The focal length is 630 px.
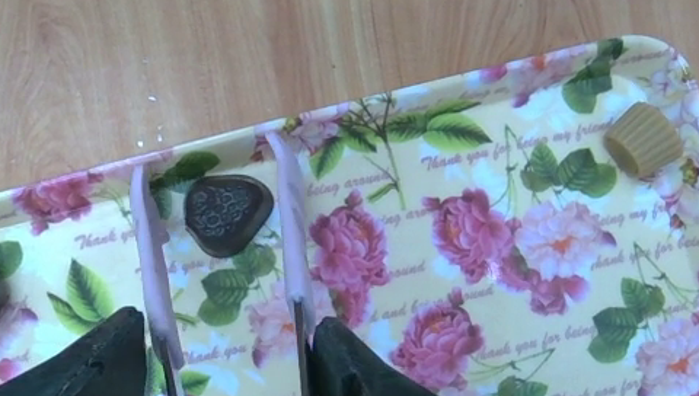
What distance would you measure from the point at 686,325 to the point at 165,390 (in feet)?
0.664

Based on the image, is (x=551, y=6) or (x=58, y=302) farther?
(x=551, y=6)

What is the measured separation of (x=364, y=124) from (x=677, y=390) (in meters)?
0.159

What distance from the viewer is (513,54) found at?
0.263m

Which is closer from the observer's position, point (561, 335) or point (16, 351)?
point (16, 351)

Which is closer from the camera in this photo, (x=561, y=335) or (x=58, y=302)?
(x=58, y=302)

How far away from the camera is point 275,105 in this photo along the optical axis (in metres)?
0.245

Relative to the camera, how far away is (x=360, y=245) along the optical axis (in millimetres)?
241

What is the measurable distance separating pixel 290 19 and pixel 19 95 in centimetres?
10.9

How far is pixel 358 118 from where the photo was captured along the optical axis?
0.781 feet

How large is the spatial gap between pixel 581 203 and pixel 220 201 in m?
0.139

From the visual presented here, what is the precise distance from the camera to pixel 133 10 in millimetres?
240

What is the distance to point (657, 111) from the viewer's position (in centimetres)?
25.5

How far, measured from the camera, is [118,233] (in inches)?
8.93

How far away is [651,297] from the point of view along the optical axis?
259mm

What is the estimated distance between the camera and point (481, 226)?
0.249 meters

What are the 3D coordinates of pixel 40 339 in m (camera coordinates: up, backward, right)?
(-0.053, -0.218, -0.116)

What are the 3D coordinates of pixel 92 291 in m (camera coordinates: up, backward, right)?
(-0.035, -0.223, -0.097)

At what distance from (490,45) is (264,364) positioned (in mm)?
152

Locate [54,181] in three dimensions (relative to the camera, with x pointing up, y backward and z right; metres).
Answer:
(0.006, -0.213, -0.106)

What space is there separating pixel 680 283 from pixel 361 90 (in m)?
0.144
